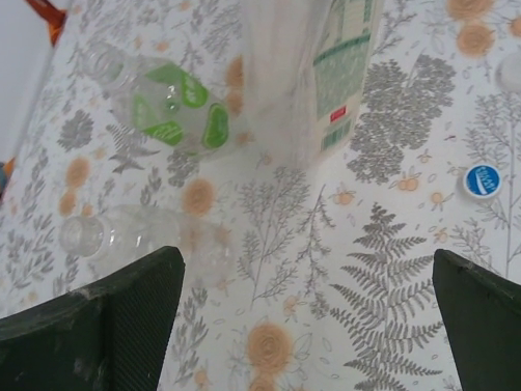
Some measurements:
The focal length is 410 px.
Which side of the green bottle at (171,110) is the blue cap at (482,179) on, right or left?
right
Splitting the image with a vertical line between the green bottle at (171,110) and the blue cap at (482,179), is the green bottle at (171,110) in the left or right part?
left
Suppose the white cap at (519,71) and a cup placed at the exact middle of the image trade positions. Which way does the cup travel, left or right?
right
